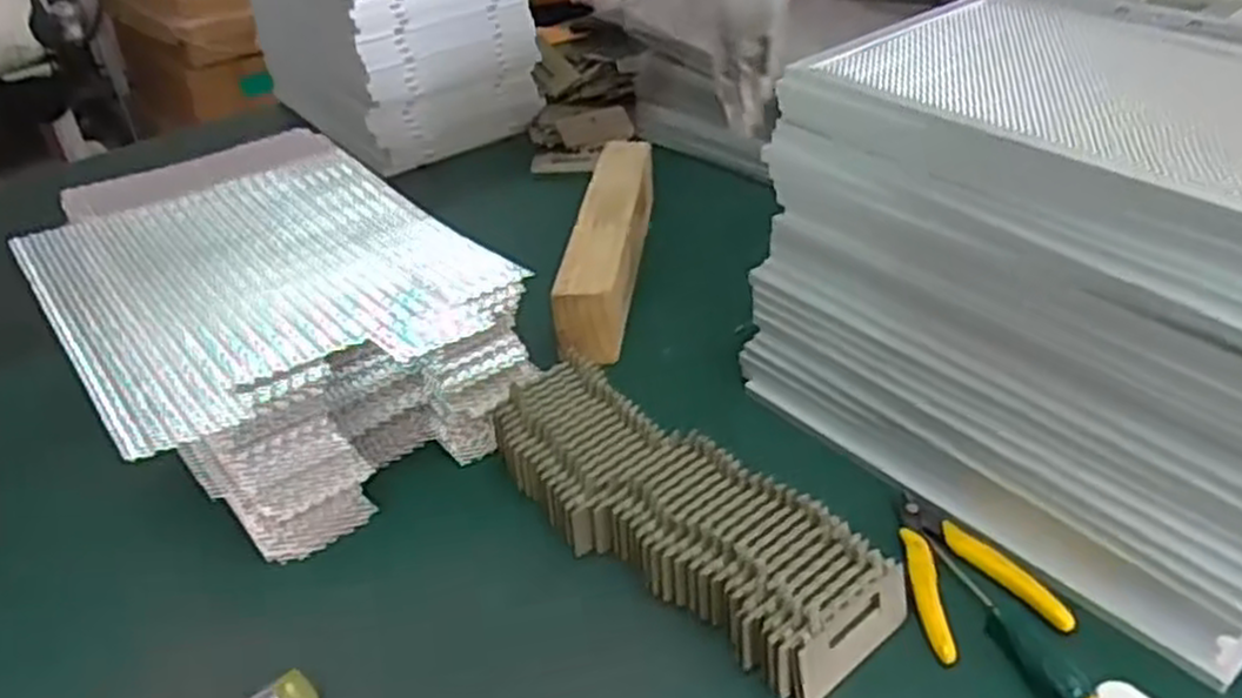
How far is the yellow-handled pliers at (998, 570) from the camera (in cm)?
54.5
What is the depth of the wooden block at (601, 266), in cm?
81.5
